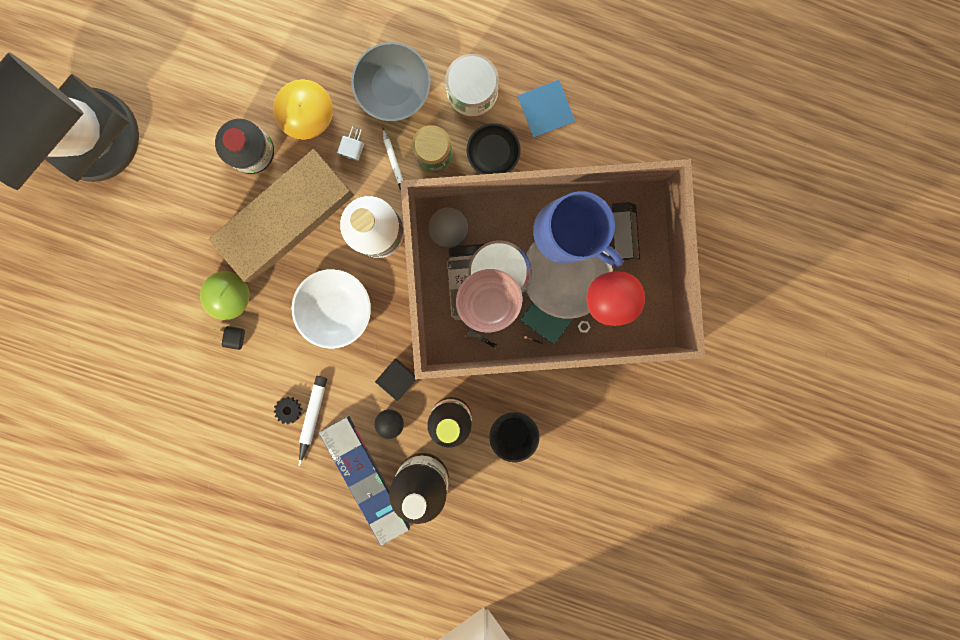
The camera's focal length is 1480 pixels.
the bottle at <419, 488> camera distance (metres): 1.9
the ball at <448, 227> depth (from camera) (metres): 2.1
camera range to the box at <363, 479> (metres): 2.1
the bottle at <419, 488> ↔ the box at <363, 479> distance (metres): 0.2
